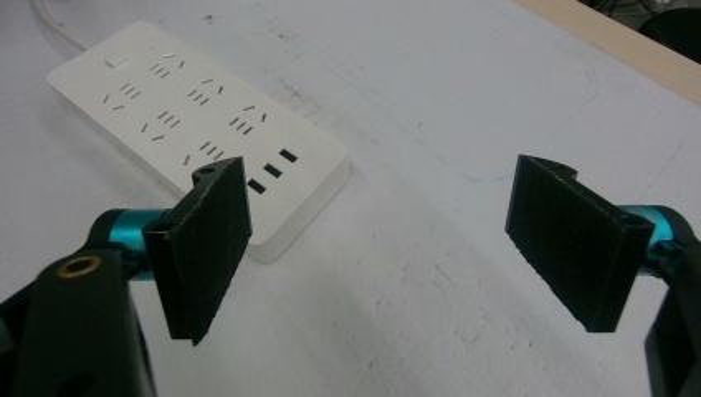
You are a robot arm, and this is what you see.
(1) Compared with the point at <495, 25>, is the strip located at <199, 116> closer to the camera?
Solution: Yep
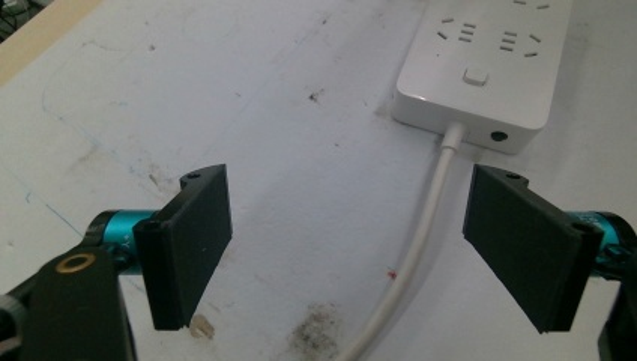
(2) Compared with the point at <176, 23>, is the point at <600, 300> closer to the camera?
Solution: Yep
